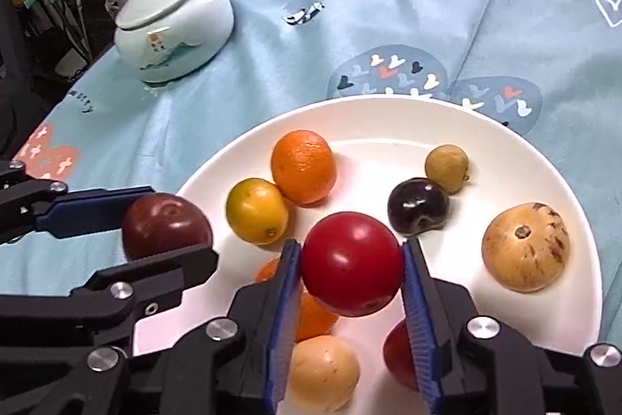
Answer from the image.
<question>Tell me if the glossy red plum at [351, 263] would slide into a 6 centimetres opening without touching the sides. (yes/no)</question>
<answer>yes</answer>
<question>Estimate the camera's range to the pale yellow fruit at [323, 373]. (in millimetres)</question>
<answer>157 millimetres</answer>
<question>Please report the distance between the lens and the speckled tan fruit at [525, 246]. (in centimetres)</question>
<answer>17.8 centimetres</answer>
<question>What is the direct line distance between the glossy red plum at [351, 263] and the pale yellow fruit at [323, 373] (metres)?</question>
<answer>0.088 metres</answer>
